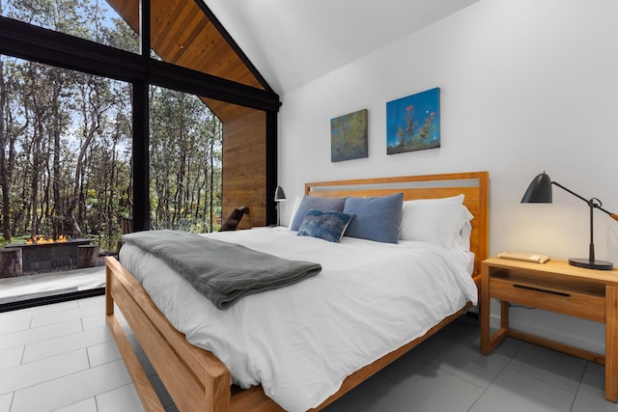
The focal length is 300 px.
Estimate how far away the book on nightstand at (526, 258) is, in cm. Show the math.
Edges: (498, 254), (549, 260)
True span: about 32.8 cm
Span in pixels = sqrt((549 - 498)^2 + (260 - 254)^2) = 51 px
Depth = focal length * true span / span in pixels = 300 * 32.8 / 51 = 192.9 cm
